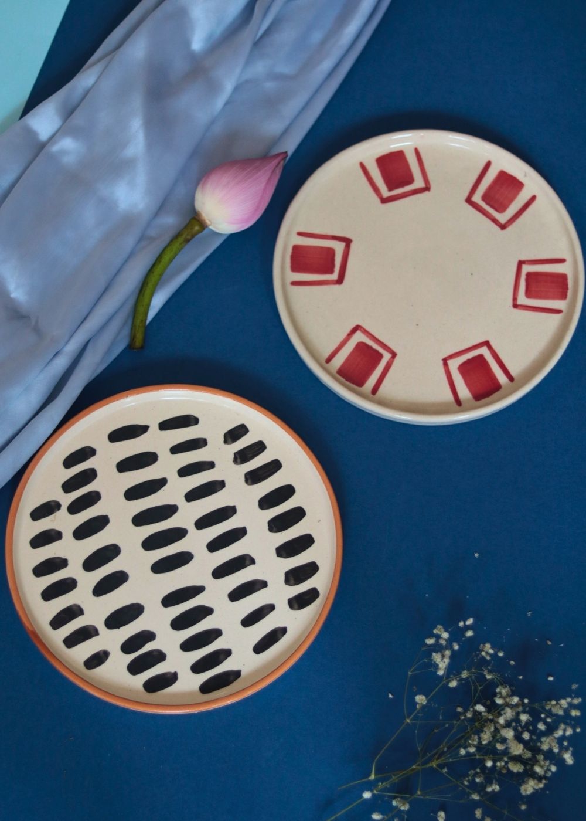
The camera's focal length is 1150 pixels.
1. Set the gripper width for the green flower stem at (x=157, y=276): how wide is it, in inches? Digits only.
0.4
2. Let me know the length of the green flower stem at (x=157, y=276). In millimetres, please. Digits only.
113
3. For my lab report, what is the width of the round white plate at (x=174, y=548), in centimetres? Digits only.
25.1
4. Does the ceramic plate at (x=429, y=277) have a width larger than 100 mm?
yes
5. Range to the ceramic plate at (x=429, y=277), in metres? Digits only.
0.928
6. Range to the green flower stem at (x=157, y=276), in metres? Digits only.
0.897
